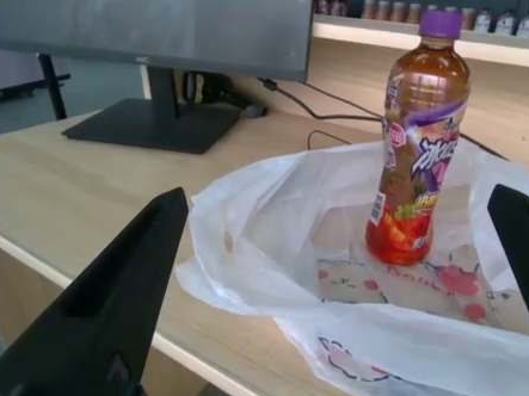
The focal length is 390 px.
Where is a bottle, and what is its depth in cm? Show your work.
Position in the image: (429, 78)
Edges: (383, 132), (457, 143)
Size in pixels = √((457 - 383)² + (143 - 132)²) = 75 px
True size ≈ 5.9 cm
Distance = focal length × true size / size in pixels = 390 × 5.9 / 75 = 30.7 cm
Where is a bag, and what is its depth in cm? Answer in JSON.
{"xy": [413, 334], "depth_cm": 24.3}
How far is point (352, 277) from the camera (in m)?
0.353
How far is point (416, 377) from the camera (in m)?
0.243
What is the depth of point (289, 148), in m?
0.598
